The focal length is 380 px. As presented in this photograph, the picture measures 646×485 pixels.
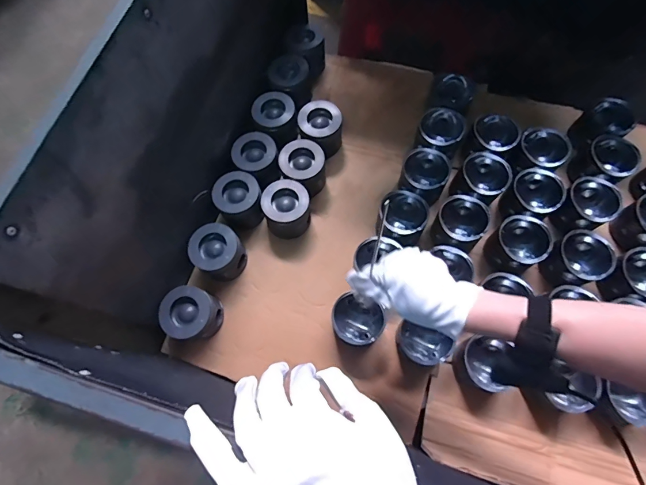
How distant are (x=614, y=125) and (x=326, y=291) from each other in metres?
0.61

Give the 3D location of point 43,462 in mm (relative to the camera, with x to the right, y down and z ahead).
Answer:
(-638, 503, 873)

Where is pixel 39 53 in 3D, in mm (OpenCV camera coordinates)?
(-951, -634, 1282)

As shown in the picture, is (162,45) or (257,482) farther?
(162,45)

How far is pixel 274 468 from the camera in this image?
24.4cm

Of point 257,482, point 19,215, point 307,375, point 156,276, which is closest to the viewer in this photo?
point 257,482

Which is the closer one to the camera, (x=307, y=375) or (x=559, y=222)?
(x=307, y=375)

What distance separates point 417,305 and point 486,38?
2.494ft

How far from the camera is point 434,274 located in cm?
45.4

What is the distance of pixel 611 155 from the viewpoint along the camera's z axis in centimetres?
69.5

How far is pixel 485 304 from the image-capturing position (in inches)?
16.30

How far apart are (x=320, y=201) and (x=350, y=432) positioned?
53.8cm

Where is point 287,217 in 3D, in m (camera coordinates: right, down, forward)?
(-0.063, -0.044, 0.667)

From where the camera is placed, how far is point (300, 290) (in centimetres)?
68.2

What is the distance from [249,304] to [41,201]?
37.9cm

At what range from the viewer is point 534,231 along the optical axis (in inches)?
25.61

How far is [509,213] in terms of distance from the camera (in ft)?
2.28

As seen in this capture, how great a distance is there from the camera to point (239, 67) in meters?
0.66

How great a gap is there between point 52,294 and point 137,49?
0.29 meters

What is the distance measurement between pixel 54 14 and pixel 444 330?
1.64 meters

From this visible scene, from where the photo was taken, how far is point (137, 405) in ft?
0.91

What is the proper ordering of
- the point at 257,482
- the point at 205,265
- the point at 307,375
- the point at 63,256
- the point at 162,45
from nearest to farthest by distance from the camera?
the point at 257,482
the point at 307,375
the point at 63,256
the point at 162,45
the point at 205,265

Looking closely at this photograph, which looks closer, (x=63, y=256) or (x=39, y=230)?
(x=39, y=230)
